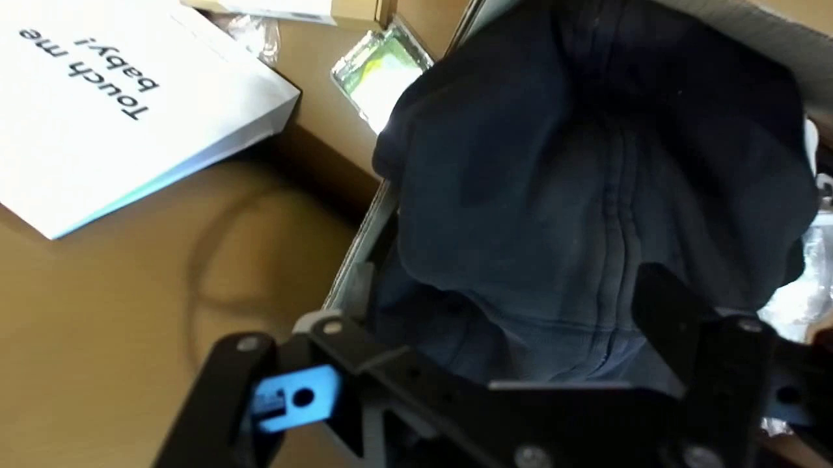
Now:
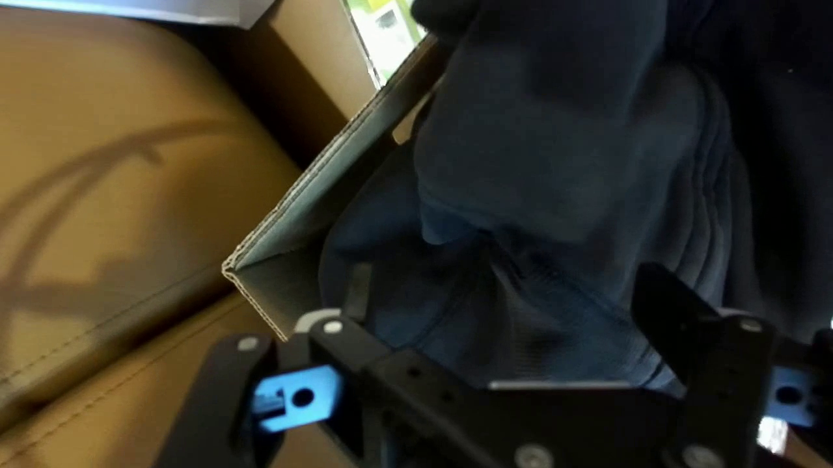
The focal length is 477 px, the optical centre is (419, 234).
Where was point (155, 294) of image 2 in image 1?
hidden
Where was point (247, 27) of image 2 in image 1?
[280, 130]
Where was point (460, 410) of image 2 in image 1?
on the gripper
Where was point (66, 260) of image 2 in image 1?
hidden
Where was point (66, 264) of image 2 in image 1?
hidden
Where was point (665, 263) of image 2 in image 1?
[587, 285]
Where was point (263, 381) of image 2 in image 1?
on the gripper
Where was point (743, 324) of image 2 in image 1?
on the gripper
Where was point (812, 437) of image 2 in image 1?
on the gripper
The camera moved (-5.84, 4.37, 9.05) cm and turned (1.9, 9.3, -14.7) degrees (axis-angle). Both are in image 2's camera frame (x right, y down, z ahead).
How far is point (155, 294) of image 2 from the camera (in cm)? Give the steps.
Match in image 1: hidden, so can't triangulate
Depth by eye ~ 23.2 cm
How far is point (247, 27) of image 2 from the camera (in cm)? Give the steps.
Match in image 1: (280, 130)
Lens distortion: small
With the camera's turn undone = (280, 130) rotated by (-1.9, -9.3, 14.7) degrees = (225, 97)
Shift in y = 97 - 27 = 70 px
Pixels from centre = 97 - 234 = -137 px
Depth = (focal length * move down - pixels from centre * move ahead) / shift = (477 * 4.37 - (-137) * 9.05) / 70 = (2084.49 - (-1239.85)) / 70 = 3324.34 / 70 = 47.5 cm
